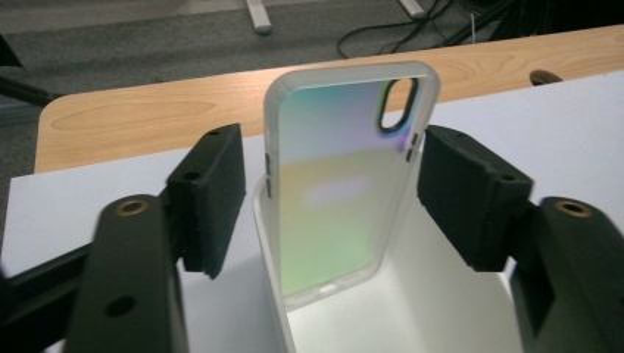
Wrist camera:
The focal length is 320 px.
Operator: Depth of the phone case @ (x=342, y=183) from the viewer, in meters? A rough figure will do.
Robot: 0.16 m
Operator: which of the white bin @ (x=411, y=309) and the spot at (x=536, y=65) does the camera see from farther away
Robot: The spot at (x=536, y=65)
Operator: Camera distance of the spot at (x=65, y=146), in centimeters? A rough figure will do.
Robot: 27 cm
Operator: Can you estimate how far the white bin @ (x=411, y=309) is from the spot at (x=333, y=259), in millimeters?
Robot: 63 mm
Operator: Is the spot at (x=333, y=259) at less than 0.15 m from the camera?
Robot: No
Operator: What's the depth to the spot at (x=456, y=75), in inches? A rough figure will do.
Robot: 15 in
